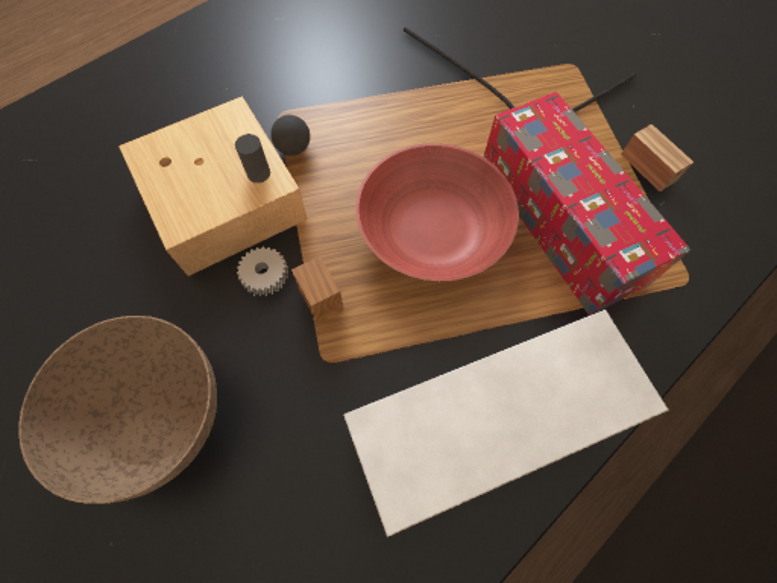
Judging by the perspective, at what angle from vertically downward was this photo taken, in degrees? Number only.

24

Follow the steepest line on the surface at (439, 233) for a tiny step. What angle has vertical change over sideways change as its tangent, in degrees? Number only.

0

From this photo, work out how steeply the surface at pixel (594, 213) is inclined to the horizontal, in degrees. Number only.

0

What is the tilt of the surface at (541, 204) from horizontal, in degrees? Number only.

90

